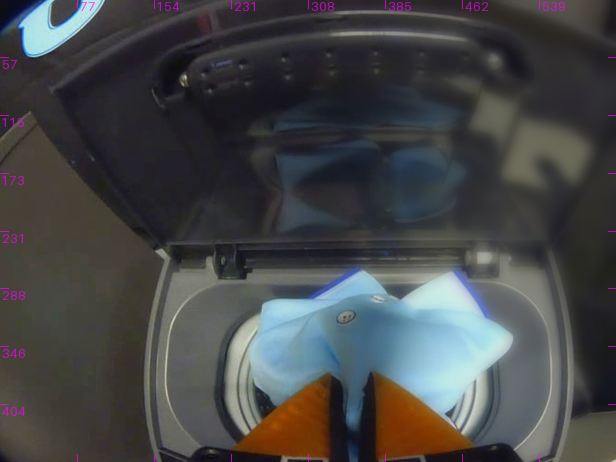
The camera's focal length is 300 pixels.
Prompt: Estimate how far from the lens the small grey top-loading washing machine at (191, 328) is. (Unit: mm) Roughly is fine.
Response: Approx. 253 millimeters

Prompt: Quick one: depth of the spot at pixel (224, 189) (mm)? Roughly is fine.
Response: Approx. 206 millimeters

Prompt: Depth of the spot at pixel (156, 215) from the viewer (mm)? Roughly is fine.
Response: Approx. 235 millimeters

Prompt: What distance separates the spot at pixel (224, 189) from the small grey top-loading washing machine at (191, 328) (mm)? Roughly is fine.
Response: Approx. 149 millimeters

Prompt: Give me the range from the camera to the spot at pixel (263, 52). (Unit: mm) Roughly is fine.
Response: Approx. 119 millimeters

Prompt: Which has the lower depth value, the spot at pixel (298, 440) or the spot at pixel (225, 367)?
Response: The spot at pixel (298, 440)

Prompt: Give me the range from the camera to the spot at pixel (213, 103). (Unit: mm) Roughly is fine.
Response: Approx. 147 millimeters

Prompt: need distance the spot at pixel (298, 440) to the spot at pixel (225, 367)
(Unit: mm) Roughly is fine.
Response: Approx. 232 millimeters

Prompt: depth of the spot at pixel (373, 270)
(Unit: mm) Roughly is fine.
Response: Approx. 246 millimeters

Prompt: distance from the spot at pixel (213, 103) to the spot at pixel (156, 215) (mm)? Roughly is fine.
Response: Approx. 131 millimeters

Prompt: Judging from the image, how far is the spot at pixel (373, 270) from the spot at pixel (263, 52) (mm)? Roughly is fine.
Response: Approx. 200 millimeters

